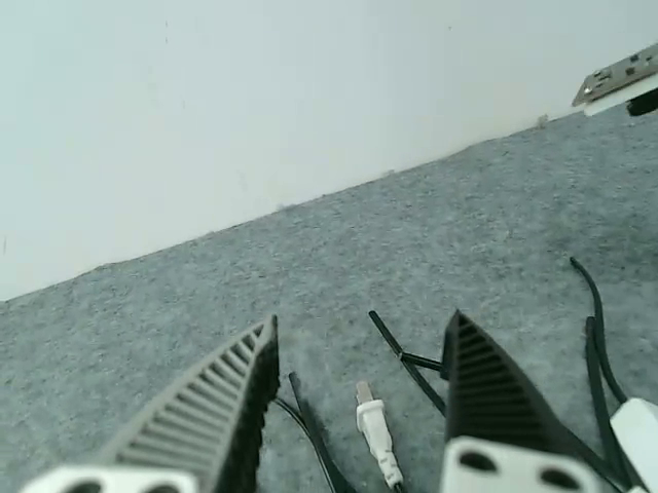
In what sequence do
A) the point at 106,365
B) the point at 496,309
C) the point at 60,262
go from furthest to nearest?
the point at 60,262
the point at 106,365
the point at 496,309

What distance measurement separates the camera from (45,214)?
0.406 m

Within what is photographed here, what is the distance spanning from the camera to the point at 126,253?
0.445 metres

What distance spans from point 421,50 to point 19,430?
42.7 centimetres

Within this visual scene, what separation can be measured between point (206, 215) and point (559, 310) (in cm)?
31.0

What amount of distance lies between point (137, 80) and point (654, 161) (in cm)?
43.7

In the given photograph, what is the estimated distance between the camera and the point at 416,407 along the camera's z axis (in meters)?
0.257

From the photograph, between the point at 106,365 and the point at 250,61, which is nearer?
the point at 106,365

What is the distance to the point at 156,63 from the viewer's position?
1.195ft

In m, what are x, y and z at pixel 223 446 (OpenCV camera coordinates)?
(-0.018, 0.035, 0.081)

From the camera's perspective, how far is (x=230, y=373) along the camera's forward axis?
10.0 cm

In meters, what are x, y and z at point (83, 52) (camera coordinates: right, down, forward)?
(-0.182, -0.146, 0.348)

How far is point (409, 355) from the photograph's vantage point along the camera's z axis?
281mm

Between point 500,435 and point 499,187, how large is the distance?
14.13 inches

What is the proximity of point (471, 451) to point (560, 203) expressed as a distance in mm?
346

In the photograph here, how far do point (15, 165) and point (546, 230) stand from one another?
1.392ft

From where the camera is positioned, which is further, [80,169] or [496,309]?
[80,169]

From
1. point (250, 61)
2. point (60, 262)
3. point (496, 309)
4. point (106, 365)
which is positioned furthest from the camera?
point (60, 262)

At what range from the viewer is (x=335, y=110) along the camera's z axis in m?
0.422

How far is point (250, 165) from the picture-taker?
42.8cm

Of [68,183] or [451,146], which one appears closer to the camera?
[68,183]

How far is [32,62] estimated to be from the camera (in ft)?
1.125

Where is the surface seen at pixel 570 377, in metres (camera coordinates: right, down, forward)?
(0.132, 0.071, 0.252)
